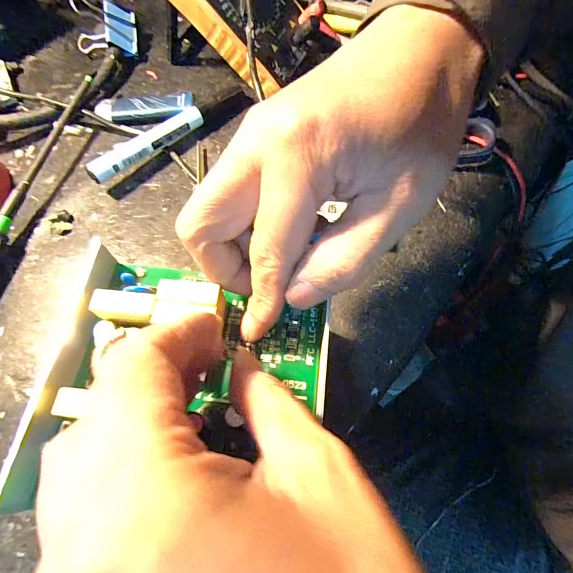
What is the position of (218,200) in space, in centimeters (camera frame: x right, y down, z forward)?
(-2.5, -3.2, 13.2)

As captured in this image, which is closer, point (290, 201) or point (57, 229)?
point (290, 201)

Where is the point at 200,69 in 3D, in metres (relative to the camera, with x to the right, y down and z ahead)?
(-0.079, -0.199, 0.330)

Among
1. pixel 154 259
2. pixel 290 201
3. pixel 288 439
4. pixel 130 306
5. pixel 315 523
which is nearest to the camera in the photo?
pixel 315 523

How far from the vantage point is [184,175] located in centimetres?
27.9

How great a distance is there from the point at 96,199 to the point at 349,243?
229mm

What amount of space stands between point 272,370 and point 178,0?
26.9 cm

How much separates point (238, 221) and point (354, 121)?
0.06m

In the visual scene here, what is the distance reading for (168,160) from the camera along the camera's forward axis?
28.5 centimetres

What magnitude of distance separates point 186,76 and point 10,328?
25.2cm

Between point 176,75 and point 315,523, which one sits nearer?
point 315,523

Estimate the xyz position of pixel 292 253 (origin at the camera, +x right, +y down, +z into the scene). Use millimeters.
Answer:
(2, -12, 130)

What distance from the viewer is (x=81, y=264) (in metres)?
0.25

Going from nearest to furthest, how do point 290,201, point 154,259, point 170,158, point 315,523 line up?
point 315,523 < point 290,201 < point 154,259 < point 170,158

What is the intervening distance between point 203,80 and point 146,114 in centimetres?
6.5

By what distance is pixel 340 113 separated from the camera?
109 mm

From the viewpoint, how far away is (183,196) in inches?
10.76

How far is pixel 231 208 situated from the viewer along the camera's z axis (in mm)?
135

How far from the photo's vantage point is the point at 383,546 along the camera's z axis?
0.07 metres

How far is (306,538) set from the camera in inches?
2.75

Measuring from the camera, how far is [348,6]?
327 millimetres

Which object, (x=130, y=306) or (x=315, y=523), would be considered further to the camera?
(x=130, y=306)

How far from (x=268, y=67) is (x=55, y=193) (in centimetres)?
19.2
